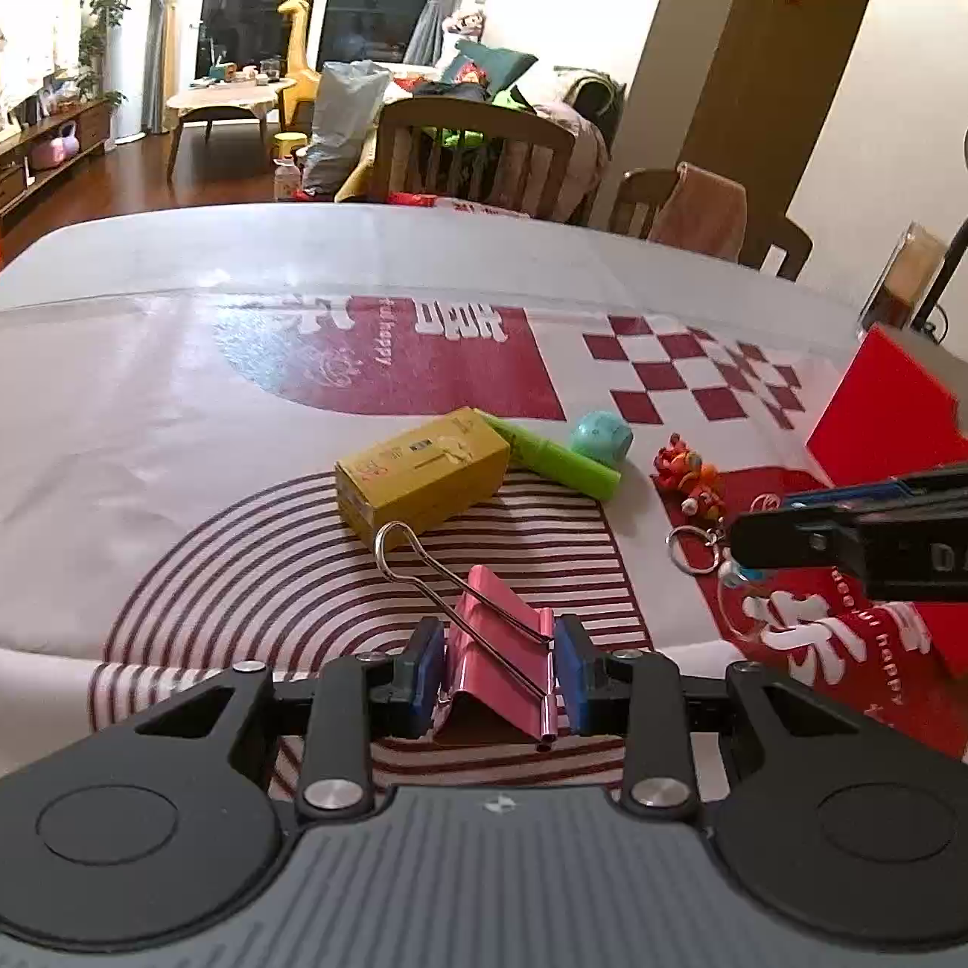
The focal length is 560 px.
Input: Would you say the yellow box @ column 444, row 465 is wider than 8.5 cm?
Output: no
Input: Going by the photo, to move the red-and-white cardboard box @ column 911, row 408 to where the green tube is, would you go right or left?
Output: left
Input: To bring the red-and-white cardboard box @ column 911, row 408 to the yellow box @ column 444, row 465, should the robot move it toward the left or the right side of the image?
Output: left
